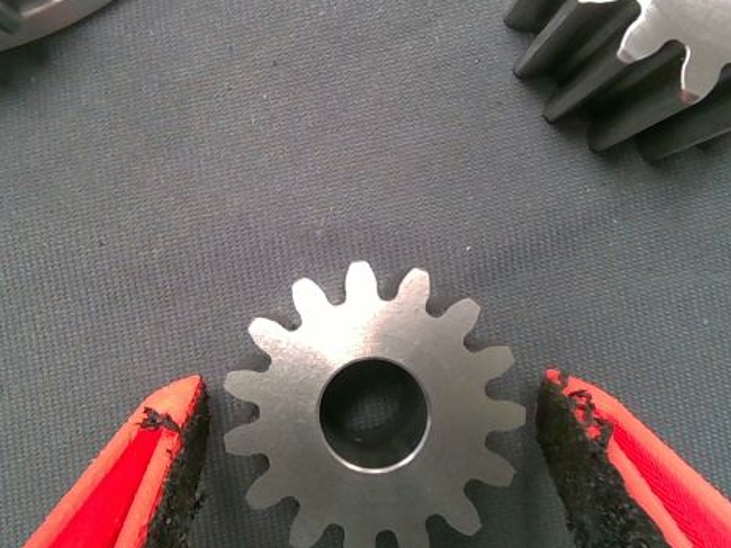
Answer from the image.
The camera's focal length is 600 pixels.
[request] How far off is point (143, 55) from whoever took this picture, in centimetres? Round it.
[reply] 10 centimetres from the camera.
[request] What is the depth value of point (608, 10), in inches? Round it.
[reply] The depth is 3 inches.
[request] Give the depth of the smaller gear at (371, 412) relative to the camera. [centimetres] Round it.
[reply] Around 11 centimetres.
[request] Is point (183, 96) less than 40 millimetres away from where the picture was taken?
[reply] No.
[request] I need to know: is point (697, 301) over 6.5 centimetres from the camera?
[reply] Yes.
